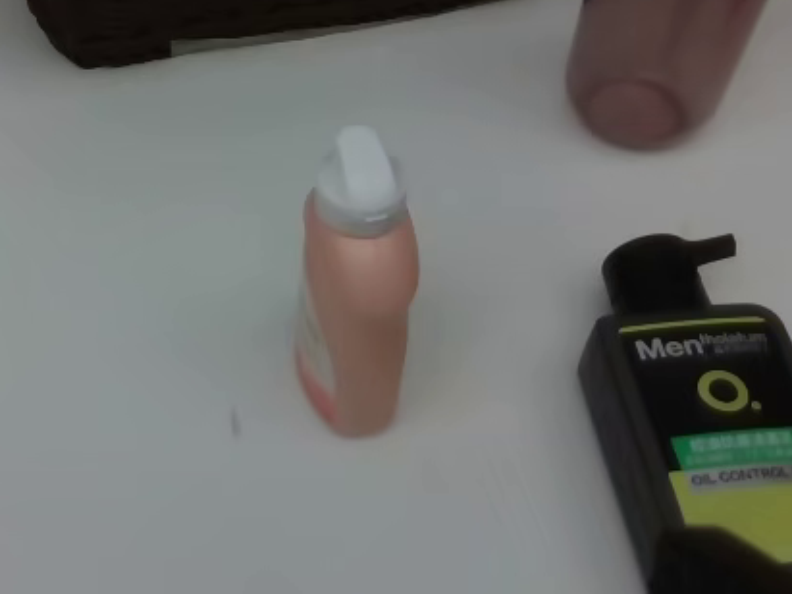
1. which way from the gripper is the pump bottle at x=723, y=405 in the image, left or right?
right
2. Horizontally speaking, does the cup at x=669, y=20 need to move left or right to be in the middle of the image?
left
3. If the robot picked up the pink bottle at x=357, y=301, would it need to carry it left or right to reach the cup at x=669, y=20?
right
